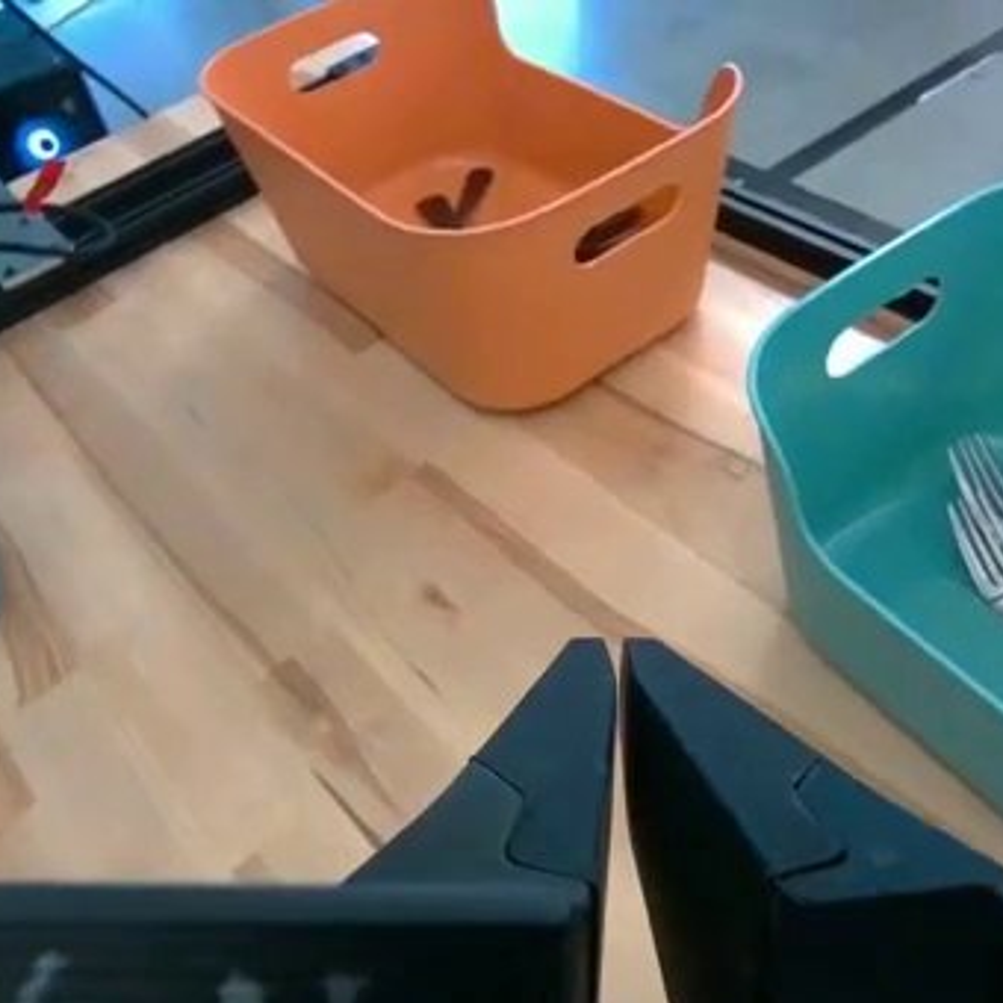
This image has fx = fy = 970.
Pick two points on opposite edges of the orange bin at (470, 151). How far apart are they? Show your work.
Actual span ≈ 25.0 cm
Edge pixels: (229, 132), (704, 265)
Span in pixels = √((704 − 229)² + (265 − 132)²) = 493 px
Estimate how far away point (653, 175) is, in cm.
40.9
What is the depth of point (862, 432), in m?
0.378
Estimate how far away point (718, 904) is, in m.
0.072
